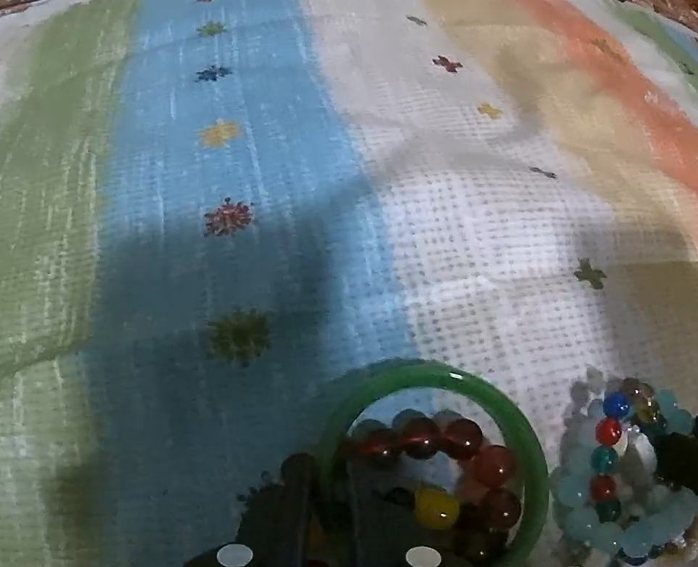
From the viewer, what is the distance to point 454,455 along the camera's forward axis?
124mm

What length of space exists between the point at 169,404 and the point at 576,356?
14.3 cm

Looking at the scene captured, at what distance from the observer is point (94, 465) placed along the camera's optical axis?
0.116 m

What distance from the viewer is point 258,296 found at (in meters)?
0.151

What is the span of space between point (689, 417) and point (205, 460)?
17.5 centimetres

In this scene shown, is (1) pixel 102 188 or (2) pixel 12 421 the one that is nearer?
(2) pixel 12 421

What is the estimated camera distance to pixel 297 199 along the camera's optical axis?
0.578ft

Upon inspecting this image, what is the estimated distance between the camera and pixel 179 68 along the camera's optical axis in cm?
23.0

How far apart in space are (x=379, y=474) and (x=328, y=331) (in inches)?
1.94

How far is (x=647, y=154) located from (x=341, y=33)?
202 mm

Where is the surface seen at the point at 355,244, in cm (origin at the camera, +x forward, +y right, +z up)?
(16.3, 0.3, 1.4)

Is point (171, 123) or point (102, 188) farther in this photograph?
point (171, 123)

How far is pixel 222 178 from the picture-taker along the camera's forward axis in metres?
0.183

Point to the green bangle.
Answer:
(464,387)

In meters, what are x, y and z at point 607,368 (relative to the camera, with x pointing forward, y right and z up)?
(0.147, 0.098, -0.028)

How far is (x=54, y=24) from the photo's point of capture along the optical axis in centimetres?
28.0

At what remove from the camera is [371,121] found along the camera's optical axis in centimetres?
20.6
